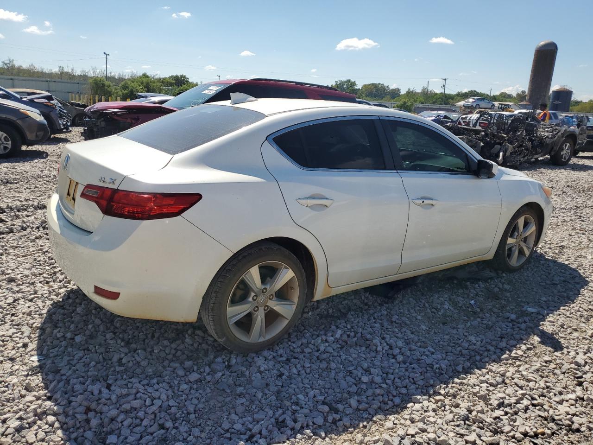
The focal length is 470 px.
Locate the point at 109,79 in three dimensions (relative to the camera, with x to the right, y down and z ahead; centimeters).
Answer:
(-2852, -2180, 7119)

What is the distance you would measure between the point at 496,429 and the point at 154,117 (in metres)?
8.62

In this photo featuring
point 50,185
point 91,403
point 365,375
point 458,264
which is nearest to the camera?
point 91,403

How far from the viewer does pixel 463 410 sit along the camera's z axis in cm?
272

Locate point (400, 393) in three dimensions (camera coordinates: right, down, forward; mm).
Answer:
(643, 1063, 2898)

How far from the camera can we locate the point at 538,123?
13867mm

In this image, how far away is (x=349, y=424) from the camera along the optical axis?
8.54 ft

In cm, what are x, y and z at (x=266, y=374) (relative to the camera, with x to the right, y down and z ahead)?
(-19, 97, 299)

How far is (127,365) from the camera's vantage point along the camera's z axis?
2957mm

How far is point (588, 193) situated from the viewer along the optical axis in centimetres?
970

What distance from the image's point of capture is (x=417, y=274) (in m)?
3.99

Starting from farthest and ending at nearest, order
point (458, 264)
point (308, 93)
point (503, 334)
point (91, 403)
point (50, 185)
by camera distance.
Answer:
point (308, 93) > point (50, 185) > point (458, 264) > point (503, 334) > point (91, 403)

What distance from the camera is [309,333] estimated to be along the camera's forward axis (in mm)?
3482

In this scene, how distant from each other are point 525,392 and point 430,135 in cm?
215

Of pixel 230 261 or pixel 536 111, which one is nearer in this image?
pixel 230 261

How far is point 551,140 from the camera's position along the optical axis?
13.7 m

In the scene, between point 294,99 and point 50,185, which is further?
point 50,185

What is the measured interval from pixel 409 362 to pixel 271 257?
1223 mm

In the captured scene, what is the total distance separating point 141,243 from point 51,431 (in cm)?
105

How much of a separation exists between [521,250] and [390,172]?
2.20 meters

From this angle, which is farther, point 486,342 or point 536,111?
point 536,111

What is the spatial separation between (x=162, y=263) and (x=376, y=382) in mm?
1535

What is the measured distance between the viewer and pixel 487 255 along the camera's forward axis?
4492 mm
